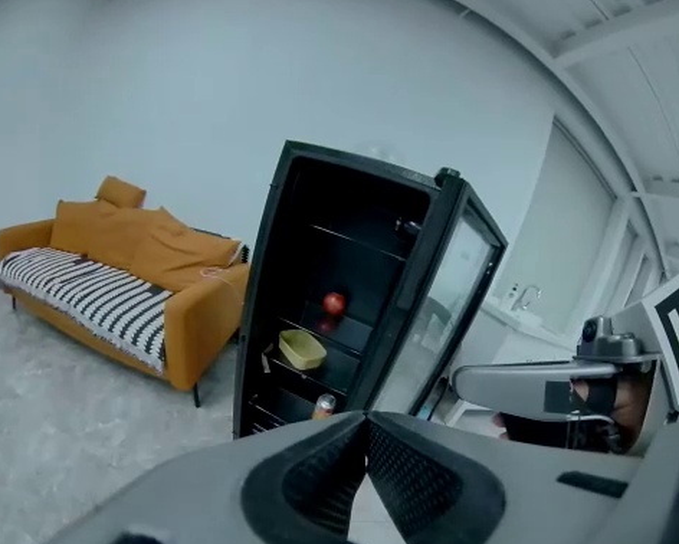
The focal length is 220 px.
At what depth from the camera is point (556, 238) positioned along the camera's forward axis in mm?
1328

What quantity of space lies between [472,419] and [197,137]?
2477 millimetres

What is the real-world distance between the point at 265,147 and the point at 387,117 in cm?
64.3

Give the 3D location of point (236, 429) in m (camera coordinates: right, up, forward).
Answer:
(-0.388, -0.552, 0.627)

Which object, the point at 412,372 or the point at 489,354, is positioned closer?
the point at 412,372

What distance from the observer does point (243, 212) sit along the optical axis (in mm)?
1143

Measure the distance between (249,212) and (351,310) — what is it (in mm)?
797

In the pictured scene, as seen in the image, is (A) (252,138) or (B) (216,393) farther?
(A) (252,138)

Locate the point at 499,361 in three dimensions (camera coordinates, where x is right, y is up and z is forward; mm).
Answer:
(889, -479, 945)

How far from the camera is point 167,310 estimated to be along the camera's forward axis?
60.7 centimetres

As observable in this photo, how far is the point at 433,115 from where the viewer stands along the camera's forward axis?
1.022 metres

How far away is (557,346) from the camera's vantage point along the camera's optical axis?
0.959m

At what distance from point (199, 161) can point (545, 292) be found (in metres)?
2.737

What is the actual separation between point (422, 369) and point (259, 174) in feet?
3.830

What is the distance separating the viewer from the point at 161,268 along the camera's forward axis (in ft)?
3.048

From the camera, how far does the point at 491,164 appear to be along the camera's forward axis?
1111 mm

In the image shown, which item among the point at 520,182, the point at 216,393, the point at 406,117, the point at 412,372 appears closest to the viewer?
the point at 412,372

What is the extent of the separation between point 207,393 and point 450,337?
109.7 centimetres

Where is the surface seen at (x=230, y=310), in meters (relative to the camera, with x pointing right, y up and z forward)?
(-0.541, -0.177, 1.017)

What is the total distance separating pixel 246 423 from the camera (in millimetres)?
649

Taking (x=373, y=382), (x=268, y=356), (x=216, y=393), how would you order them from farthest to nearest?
(x=216, y=393) > (x=268, y=356) > (x=373, y=382)

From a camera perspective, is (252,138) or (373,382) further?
(252,138)

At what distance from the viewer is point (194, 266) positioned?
0.971 meters
